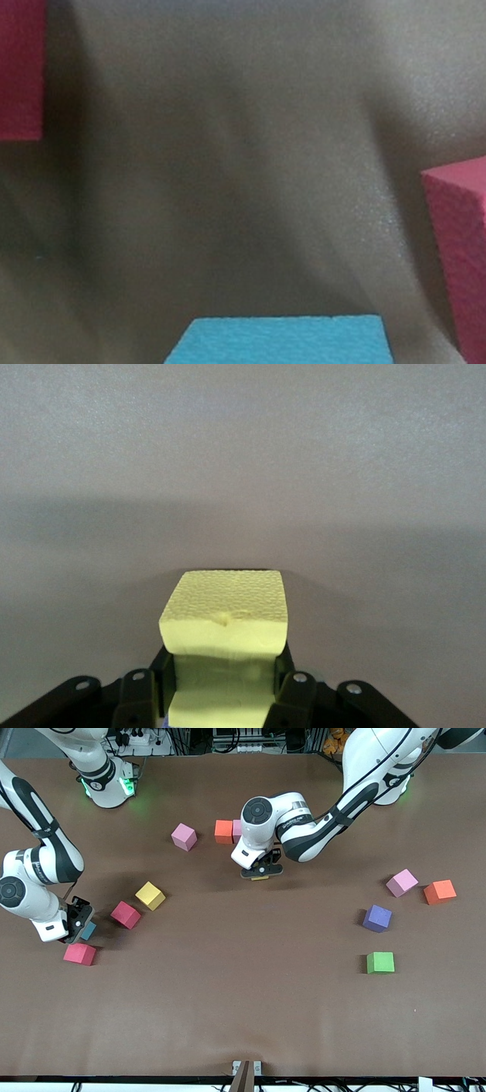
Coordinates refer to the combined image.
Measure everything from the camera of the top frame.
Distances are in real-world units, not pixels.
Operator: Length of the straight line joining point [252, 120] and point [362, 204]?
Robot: 4.0 centimeters
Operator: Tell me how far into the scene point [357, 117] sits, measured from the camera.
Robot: 15.6 centimeters
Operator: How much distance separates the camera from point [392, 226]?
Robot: 15.7 centimeters
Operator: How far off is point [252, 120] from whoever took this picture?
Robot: 16.0 centimeters
